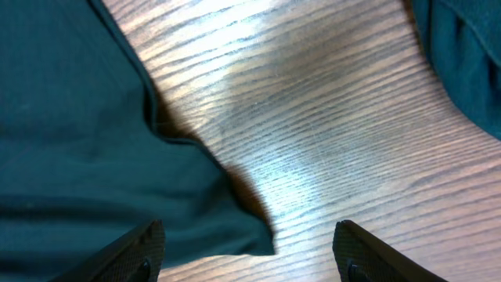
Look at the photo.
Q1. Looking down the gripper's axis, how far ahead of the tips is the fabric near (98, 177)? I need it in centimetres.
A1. 9.2 cm

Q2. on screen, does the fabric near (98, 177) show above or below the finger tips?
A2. above

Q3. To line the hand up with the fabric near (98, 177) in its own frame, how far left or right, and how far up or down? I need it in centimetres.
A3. left by 11.6 cm / down by 3.6 cm

